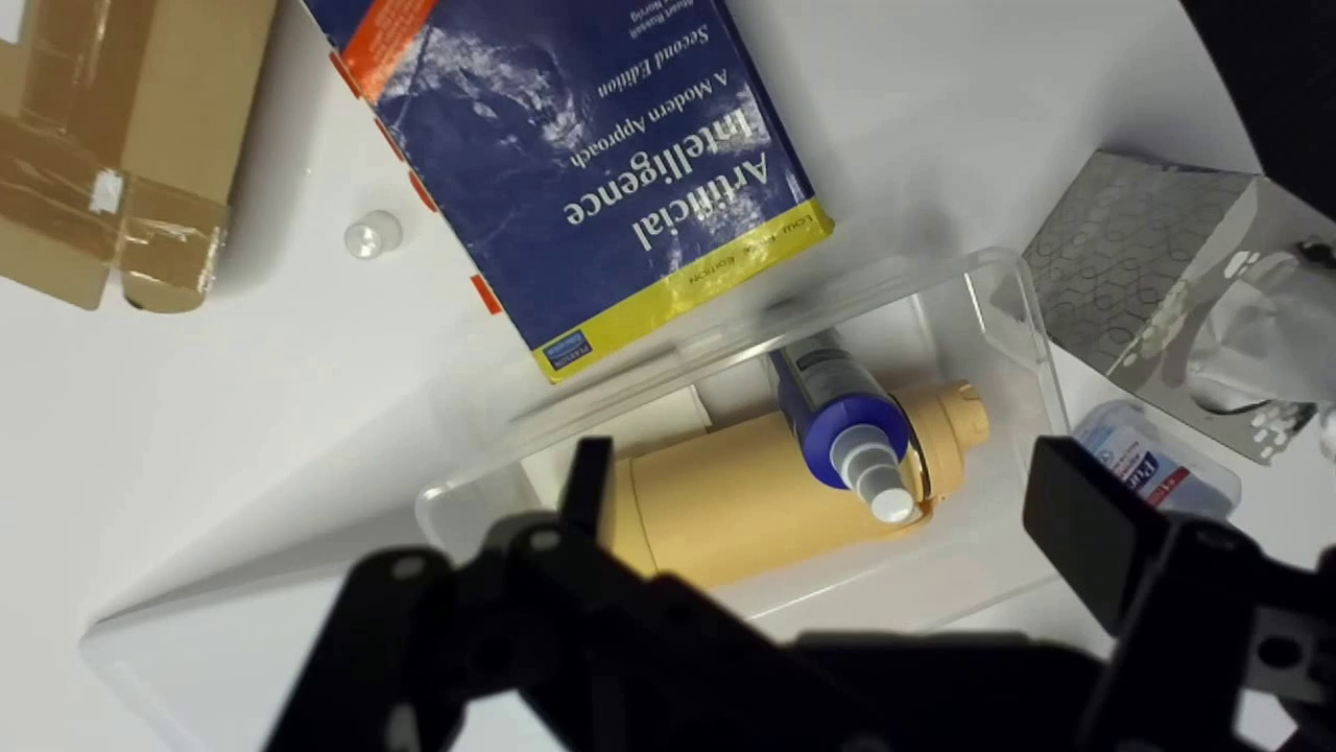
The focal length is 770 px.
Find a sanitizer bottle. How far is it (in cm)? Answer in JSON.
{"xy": [1159, 461], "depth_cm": 45.2}
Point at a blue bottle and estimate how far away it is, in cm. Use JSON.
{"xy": [835, 412], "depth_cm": 34.3}
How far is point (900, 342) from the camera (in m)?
0.49
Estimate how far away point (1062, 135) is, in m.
0.45
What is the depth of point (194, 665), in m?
0.49
